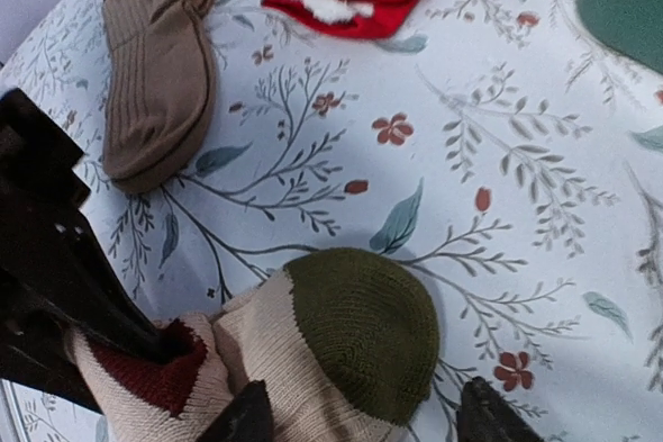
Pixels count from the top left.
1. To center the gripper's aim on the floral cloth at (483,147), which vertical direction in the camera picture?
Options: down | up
up
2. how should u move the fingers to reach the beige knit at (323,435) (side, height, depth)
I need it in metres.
Left 0.013 meters, down 0.019 meters and back 0.001 meters
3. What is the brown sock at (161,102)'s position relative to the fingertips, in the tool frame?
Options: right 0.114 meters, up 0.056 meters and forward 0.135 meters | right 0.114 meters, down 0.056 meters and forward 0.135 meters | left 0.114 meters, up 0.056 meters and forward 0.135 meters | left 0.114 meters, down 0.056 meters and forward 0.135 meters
left 0.114 meters, up 0.056 meters and forward 0.135 meters
